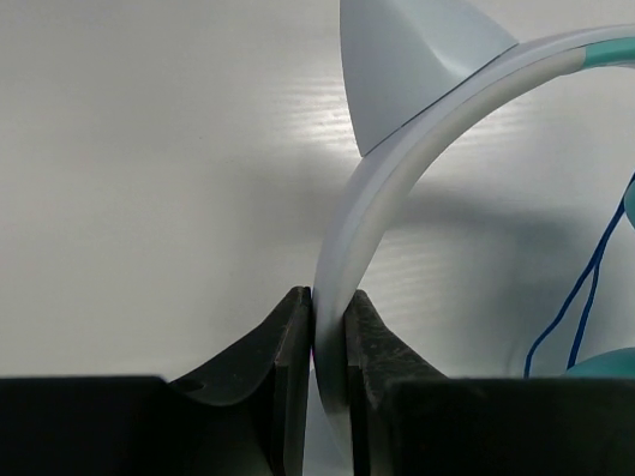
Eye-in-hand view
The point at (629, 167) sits twenty-three centimetres from the camera.
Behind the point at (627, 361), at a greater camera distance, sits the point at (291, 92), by four centimetres.
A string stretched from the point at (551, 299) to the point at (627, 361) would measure five centimetres.
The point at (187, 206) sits twenty-one centimetres from the camera.
